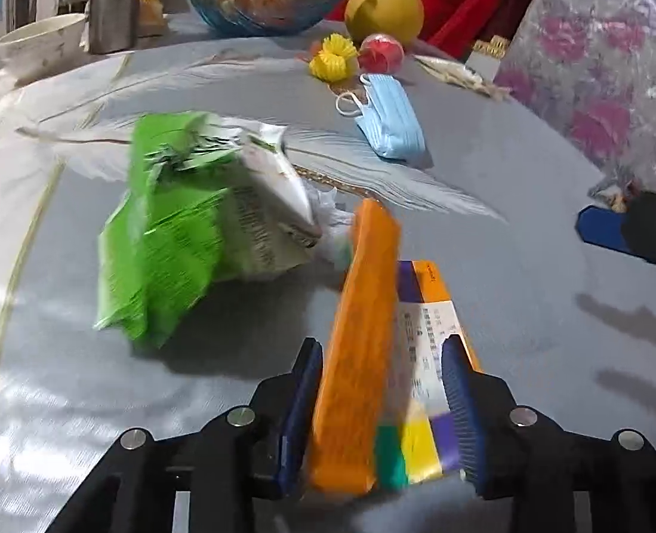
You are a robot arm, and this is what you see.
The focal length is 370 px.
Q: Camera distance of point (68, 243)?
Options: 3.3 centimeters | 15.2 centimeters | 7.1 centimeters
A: 15.2 centimeters
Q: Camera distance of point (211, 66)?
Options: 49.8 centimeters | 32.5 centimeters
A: 32.5 centimeters
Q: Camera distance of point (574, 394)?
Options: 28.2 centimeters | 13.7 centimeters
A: 13.7 centimeters
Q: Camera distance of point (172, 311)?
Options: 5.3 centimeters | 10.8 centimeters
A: 10.8 centimeters
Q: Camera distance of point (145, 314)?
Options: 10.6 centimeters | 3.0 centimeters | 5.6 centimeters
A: 10.6 centimeters
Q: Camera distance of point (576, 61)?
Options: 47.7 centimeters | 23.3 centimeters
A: 47.7 centimeters
